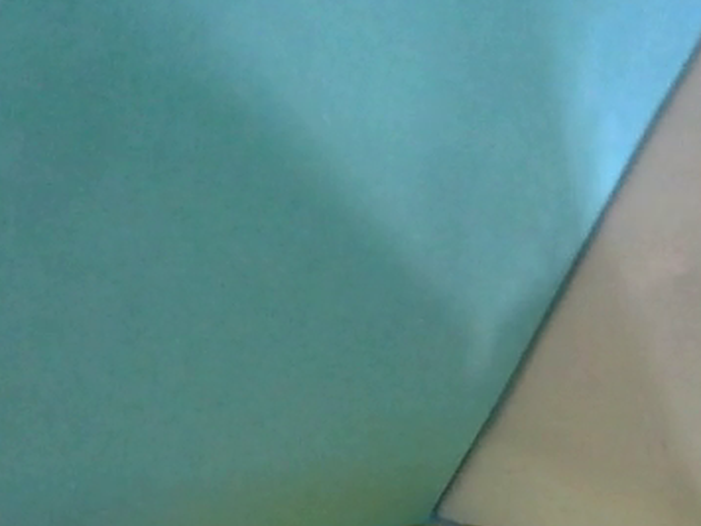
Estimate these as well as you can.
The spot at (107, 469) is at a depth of 6.5 cm.
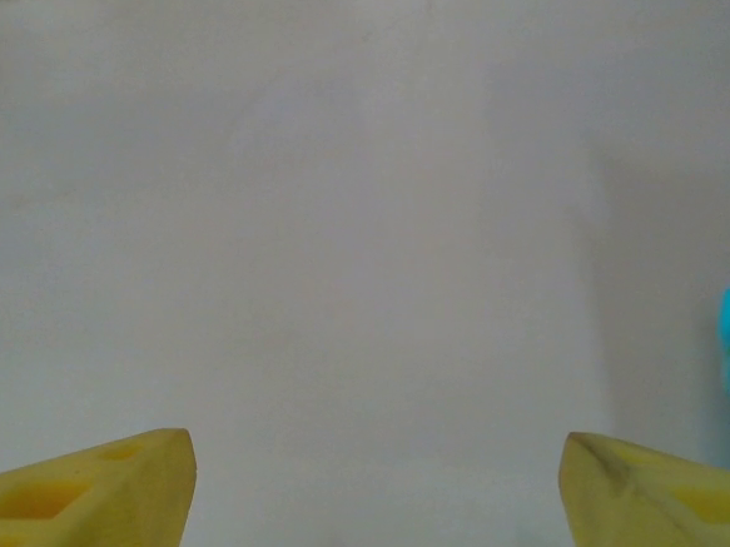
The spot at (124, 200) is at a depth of 23.9 cm.
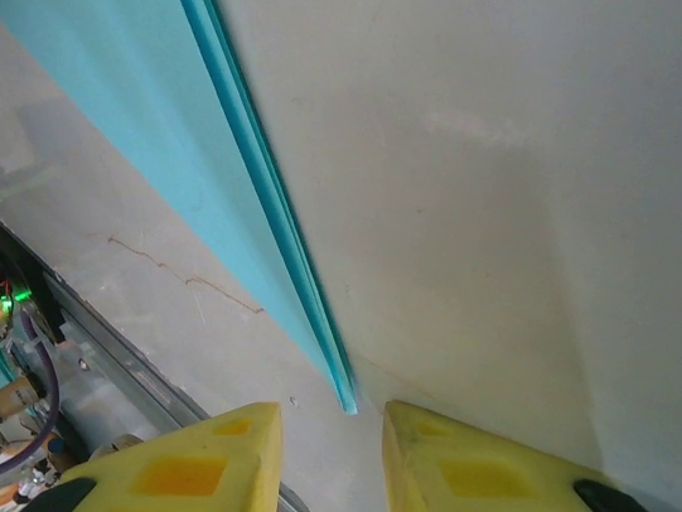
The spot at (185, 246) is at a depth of 12.2 cm.
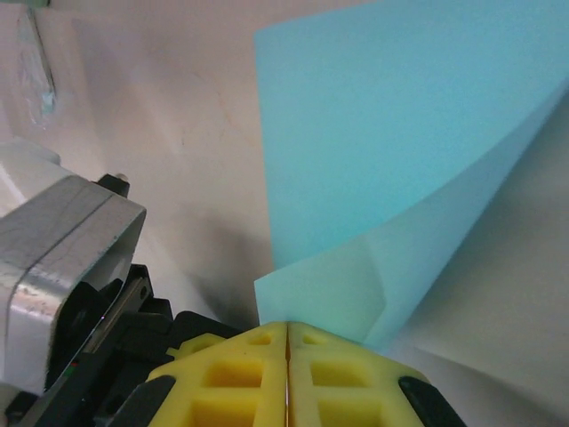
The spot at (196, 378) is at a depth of 6.4 cm.
